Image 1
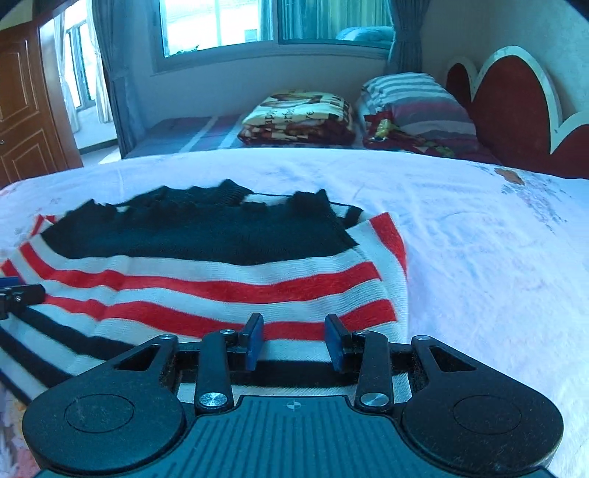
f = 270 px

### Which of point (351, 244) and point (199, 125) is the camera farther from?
Point (199, 125).

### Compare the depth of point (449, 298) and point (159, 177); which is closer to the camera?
Point (449, 298).

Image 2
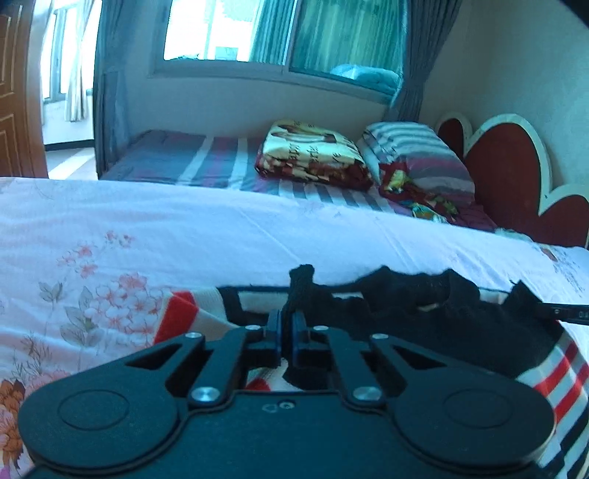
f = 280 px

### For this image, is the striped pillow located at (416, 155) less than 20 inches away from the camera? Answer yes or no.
No.

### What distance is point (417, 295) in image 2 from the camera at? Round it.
About 10 inches.

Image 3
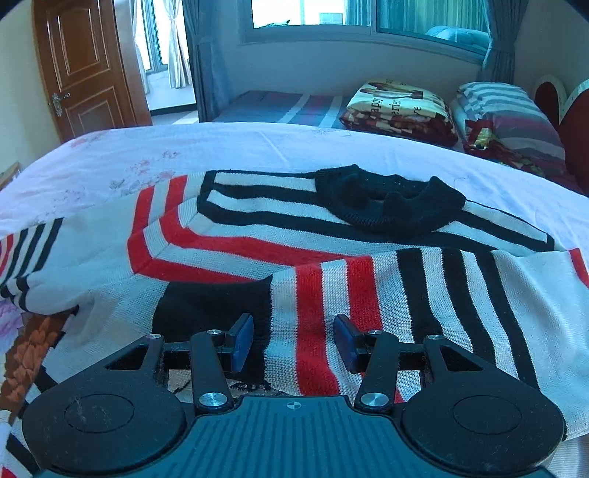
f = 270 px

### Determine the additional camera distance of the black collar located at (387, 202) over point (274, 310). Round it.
About 3 inches.

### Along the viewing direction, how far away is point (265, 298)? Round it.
About 7 inches.

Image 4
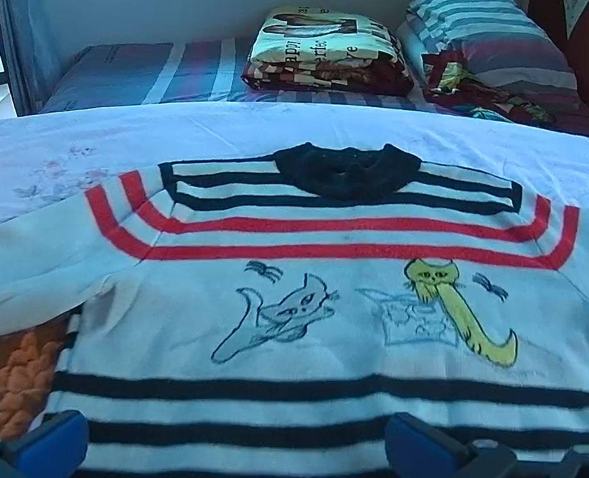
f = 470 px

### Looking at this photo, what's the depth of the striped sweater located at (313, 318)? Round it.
About 14 inches.

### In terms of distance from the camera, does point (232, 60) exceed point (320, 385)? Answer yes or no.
Yes.

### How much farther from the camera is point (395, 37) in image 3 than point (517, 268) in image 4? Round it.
33 inches.

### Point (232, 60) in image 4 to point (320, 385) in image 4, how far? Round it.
About 62 inches.

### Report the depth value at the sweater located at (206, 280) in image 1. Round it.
About 8 inches.

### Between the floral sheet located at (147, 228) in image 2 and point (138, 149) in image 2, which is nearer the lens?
The floral sheet located at (147, 228) in image 2.

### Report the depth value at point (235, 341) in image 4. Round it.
About 13 inches.

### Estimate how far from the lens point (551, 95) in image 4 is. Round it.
About 53 inches.

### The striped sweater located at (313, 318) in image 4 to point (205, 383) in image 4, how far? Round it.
About 4 inches.

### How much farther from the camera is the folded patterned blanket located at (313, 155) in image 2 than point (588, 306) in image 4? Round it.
29 inches.

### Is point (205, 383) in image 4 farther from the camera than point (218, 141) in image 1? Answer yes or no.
No.

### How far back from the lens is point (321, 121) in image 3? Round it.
About 47 inches.

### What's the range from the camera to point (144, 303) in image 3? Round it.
About 7 inches.

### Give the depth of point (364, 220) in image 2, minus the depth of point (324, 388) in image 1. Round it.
9 inches.

